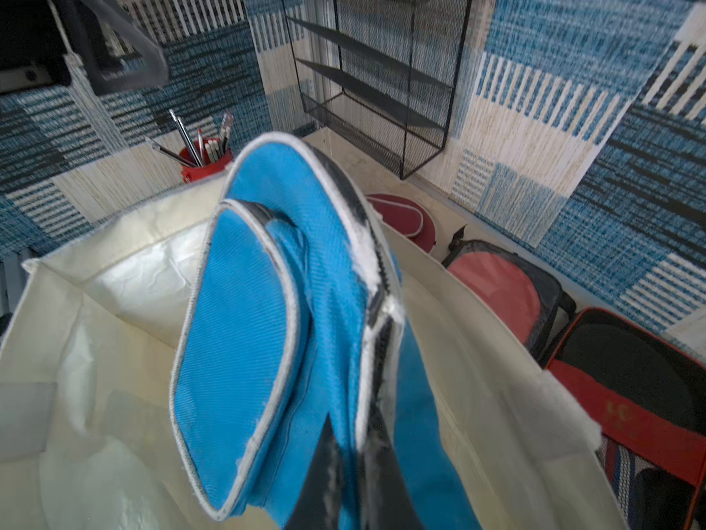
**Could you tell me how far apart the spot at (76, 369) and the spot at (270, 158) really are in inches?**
7.8

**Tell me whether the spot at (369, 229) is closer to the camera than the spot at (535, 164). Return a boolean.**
true

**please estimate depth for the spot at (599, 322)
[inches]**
17.6

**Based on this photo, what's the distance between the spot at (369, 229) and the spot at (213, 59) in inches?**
28.3

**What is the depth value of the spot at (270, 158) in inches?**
5.7

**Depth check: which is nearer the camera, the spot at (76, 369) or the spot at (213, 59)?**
spot at (76, 369)

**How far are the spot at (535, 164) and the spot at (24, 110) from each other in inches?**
33.7

